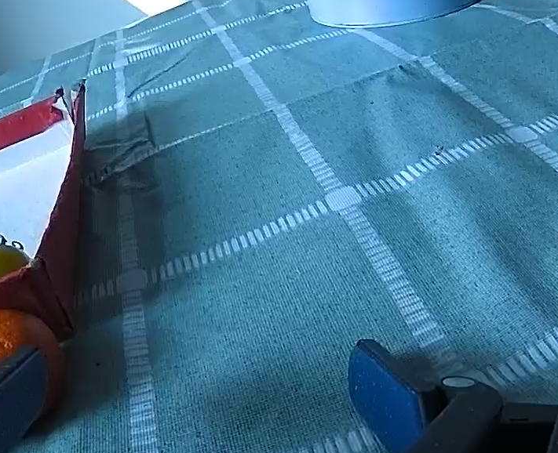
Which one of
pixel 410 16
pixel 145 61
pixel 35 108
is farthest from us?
pixel 145 61

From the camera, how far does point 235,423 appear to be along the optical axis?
0.158 m

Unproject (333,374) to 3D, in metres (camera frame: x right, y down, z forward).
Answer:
(0.016, 0.042, 0.163)

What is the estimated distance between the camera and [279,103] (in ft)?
1.067

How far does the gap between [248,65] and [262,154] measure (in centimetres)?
13.6

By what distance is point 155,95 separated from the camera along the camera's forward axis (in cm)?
38.9

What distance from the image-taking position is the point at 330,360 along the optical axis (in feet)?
0.550

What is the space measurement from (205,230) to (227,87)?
15.4 centimetres

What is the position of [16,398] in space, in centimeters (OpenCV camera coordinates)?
(-5.2, 3.5, 10.6)

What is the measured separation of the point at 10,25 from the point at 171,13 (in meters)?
0.624

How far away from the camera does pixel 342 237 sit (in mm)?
212

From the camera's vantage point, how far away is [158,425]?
0.538ft

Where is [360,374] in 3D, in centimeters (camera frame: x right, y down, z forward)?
(1.9, 3.3, 12.8)

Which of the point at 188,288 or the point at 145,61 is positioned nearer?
the point at 188,288

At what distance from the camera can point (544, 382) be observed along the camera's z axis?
138mm

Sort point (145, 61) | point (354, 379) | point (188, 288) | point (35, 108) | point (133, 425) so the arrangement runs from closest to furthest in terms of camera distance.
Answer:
point (354, 379), point (133, 425), point (188, 288), point (35, 108), point (145, 61)

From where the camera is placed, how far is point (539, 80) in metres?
0.275

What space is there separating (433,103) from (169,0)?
86.9cm

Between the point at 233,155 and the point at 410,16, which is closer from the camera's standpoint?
the point at 233,155

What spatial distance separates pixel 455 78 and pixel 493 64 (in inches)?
1.03

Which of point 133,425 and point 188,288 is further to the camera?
point 188,288

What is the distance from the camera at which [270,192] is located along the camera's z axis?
25.1 cm

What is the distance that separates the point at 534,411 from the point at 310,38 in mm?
358
